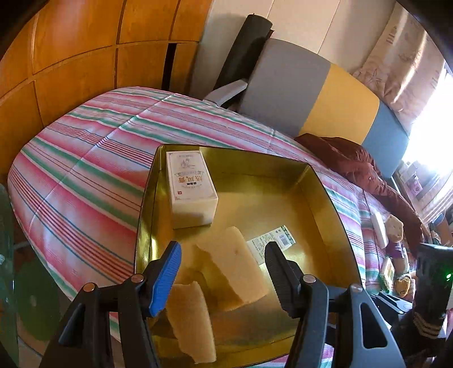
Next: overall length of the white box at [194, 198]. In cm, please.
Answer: Roughly 10.3 cm at its longest.
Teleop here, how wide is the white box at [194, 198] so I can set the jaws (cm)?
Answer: Around 5.0 cm, I'd say.
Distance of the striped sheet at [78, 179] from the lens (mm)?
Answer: It's roughly 214 mm from the lens.
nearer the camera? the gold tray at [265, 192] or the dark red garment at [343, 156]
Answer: The gold tray is in front.
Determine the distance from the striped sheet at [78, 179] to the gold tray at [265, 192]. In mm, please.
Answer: Straight line: 322 mm.
